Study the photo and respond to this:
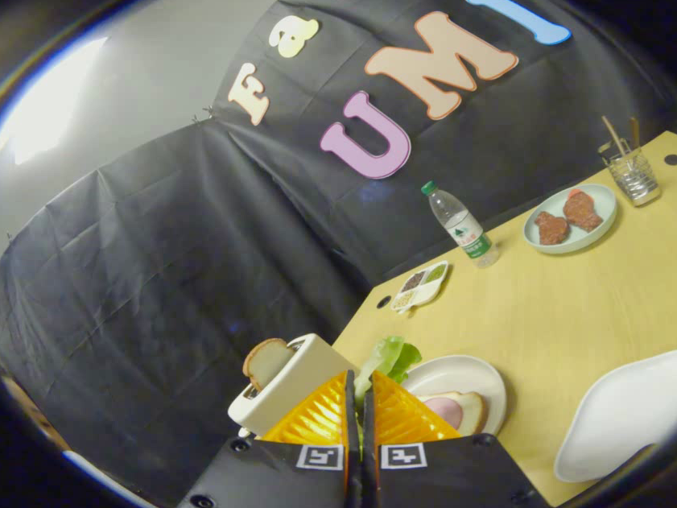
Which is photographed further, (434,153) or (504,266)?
(434,153)

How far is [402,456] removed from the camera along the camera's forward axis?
2.16 inches

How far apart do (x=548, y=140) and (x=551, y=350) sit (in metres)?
0.65

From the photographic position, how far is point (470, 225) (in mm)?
492

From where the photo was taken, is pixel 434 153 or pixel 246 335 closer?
pixel 434 153

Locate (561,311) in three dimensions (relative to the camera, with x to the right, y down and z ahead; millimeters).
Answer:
(295, 84, 251)

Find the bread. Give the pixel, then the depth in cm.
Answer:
(460, 410), 22.2 cm

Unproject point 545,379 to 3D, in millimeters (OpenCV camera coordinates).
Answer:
(225, 157, 191)

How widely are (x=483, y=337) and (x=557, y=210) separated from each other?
0.38 meters

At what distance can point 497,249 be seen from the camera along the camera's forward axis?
0.50 meters

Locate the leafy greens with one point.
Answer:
(390,359)

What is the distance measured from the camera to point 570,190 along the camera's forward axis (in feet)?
1.33

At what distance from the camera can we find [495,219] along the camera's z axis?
2.405 feet

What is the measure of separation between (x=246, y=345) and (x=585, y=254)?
3.361ft

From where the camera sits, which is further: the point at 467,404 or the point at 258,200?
the point at 258,200

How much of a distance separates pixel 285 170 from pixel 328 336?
836mm

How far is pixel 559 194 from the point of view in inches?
16.89

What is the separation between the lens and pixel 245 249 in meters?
1.03

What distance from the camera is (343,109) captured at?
811 mm
